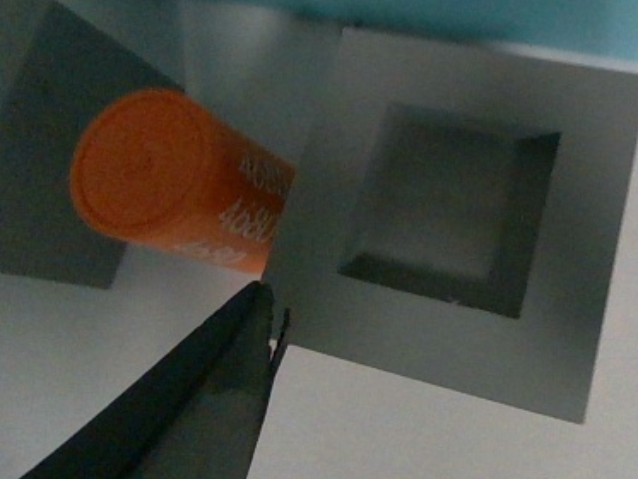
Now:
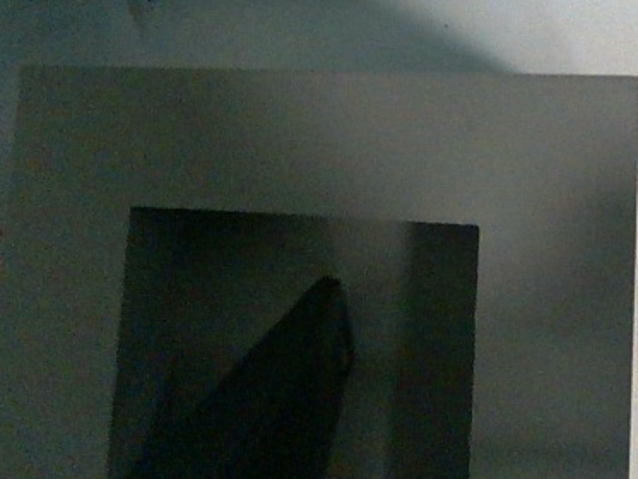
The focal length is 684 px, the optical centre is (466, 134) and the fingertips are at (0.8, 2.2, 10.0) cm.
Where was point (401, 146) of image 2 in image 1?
[531, 91]
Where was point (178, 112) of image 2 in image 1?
[417, 63]
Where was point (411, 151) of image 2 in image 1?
[535, 94]
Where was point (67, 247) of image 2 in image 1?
[356, 116]
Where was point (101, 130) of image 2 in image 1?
[379, 65]
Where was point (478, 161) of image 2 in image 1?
[567, 103]
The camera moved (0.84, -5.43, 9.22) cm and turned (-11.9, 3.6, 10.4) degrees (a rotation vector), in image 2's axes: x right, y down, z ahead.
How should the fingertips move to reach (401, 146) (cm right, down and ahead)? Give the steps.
In image 1: (531, 91)
Lens distortion: small
Without the rotation = (531, 91) rotated by (11.9, -3.6, -10.4) degrees = (467, -62)
Parallax in y = -62 − 146 = -208 px
Pixels from centre = -62 − 134 = -196 px
Depth = (focal length × move down − pixels from centre × move ahead) / parallax = (684 × (-5.43) − (-196) × 9.22) / (-208) = (-3714.12 − (-1807.12)) / (-208) = -1907 / (-208) = 9.2 cm
Right of the camera = (x − centre x) × depth / focal length = (401 − 466) × 9.2 / 684 = -0.9 cm
Down from the camera = (y − centre y) × depth / focal length = (146 − 134) × 9.2 / 684 = 0.2 cm
From the fingertips = (right, down, depth) − fingertips = (-0.9, 0.2, 9.2) − (0.8, 2.2, 10.0) = (-1.7, -2.0, -0.8) cm
Between the fingers? no
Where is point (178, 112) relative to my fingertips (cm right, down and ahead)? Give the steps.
In image 1: (417, 63)
Lens distortion: small
Without the rotation = (417, 63) rotated by (11.9, -3.6, -10.4) degrees = (345, -71)
Parallax in y = -71 − 112 = -183 px
Pixels from centre = -71 − 134 = -205 px
Depth = (focal length × move down − pixels from centre × move ahead) / parallax = (684 × (-5.43) − (-205) × 9.22) / (-183) = (-3714.12 − (-1890.1)) / (-183) = -1824.02 / (-183) = 10.0 cm
Right of the camera = (x − centre x) × depth / focal length = (178 − 466) × 10.0 / 684 = -4.2 cm
Down from the camera = (y − centre y) × depth / focal length = (112 − 134) × 10.0 / 684 = -0.3 cm
From the fingertips = (right, down, depth) − fingertips = (-4.2, -0.3, 10.0) − (0.8, 2.2, 10.0) = (-5.0, -2.5, 0.0) cm
Between the fingers? no
